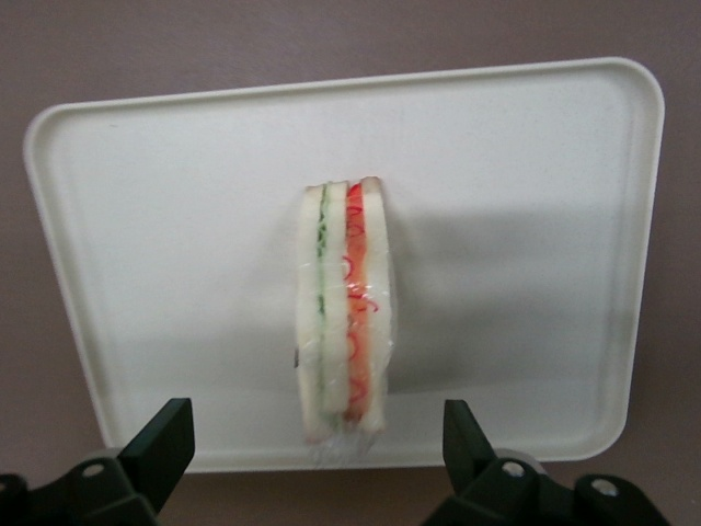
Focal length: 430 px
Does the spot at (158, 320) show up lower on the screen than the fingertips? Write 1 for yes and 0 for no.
0
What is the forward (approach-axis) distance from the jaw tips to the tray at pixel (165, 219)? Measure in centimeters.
about 12.7 centimeters
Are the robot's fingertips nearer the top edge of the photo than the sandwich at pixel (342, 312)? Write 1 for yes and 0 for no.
0
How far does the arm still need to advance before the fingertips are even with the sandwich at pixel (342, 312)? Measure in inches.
about 1.5 inches
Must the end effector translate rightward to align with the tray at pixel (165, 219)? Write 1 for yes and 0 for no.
0
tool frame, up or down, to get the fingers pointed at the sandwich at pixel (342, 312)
up
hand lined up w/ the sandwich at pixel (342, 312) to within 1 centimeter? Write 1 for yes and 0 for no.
0
